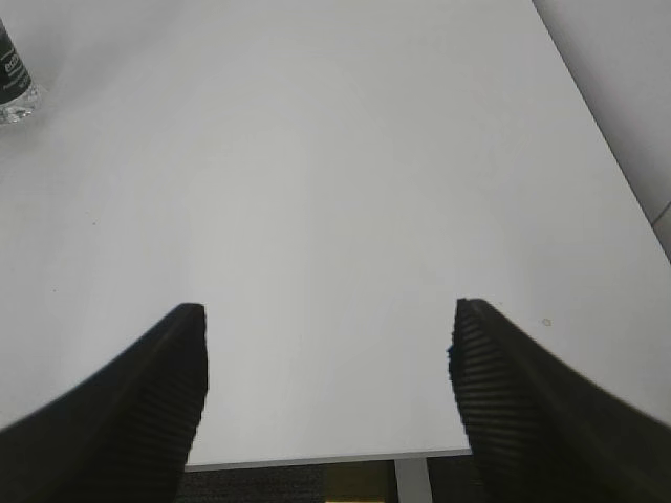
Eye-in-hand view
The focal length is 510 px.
How much farther the spot at column 234, row 312 is than the spot at column 134, row 356 from the camera: 29 centimeters.
Measured from the camera, the closer of the spot at column 14, row 460 and the spot at column 175, row 151 is the spot at column 14, row 460.
The spot at column 78, row 103 has a depth from the camera of 50 centimeters.
The distance separating the spot at column 175, row 151 and the spot at column 14, row 460 is roughly 43 centimeters.
